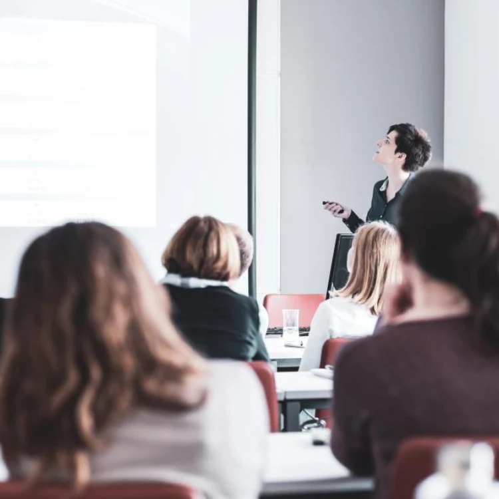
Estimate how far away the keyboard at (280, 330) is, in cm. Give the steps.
Endpoints: (266, 332), (309, 331)
Physical span ≈ 22.8 cm
Span in pixels = √((309 − 266)² + (332 − 331)²) = 43 px
Focal length ≈ 1490 px
Distance from the camera = focal length × physical span ÷ span in pixels = 1490 × 22.8 ÷ 43 = 790.0 cm
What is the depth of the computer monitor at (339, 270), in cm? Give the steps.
Endpoints: (340, 233), (328, 298)
Physical span ≈ 31.5 cm
Span in pixels = √((340 − 328)² + (298 − 233)²) = 66 px
Distance from the camera = focal length × physical span ÷ span in pixels = 1490 × 31.5 ÷ 66 = 711.1 cm
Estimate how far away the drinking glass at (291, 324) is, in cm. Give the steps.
Endpoints: (291, 309), (291, 343)
Physical span ≈ 17.0 cm
Span in pixels = 343 − 309 = 34 px
Distance from the camera = focal length × physical span ÷ span in pixels = 1490 × 17.0 ÷ 34 = 745.0 cm
